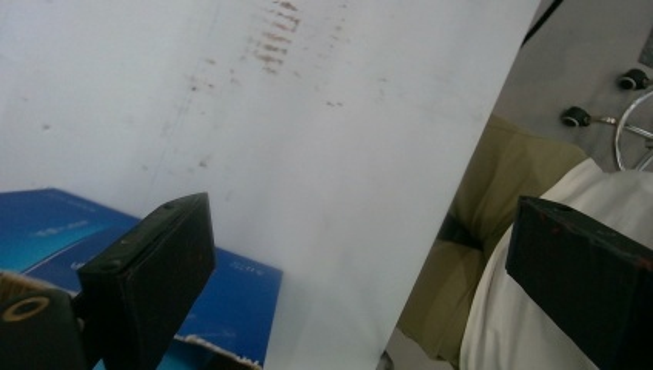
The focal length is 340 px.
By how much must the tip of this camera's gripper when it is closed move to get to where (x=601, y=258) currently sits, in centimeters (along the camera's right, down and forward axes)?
(4.4, 0.7, -4.8)

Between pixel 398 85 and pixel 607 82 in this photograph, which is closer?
pixel 398 85

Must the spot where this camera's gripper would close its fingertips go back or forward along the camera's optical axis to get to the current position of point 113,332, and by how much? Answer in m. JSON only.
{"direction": "back", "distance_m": 0.053}

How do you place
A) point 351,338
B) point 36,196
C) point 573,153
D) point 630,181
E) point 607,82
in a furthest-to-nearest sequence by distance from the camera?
point 607,82 → point 573,153 → point 630,181 → point 351,338 → point 36,196

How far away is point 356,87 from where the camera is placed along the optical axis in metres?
0.337

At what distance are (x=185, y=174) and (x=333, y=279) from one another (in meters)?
0.184

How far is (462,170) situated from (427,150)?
4.3 centimetres

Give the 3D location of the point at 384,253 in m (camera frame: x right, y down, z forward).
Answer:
(0.060, 0.071, 0.351)

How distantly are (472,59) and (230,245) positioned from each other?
12.25 inches

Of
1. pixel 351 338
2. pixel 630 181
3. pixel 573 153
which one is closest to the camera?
pixel 351 338

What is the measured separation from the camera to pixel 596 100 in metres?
1.154

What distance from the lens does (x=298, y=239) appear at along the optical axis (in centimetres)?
34.4

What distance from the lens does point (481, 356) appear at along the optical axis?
1.467 feet

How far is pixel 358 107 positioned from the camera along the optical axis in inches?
13.34

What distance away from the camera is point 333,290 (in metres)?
0.350

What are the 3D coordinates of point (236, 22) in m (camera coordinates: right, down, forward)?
(-0.088, -0.160, 0.326)

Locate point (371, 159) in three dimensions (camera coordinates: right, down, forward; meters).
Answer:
(0.046, -0.027, 0.343)

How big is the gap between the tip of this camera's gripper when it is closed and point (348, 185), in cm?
23.1

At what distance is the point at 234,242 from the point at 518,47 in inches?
13.94

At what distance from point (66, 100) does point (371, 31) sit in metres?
0.303

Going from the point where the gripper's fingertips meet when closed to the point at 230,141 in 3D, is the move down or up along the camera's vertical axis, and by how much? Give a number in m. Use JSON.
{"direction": "up", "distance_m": 0.052}

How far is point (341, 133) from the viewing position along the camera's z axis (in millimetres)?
340

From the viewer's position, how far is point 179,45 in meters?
0.323

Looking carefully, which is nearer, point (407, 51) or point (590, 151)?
point (407, 51)

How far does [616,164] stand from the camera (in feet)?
3.367

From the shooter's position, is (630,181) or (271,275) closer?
(271,275)

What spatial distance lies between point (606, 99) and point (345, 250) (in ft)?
4.273
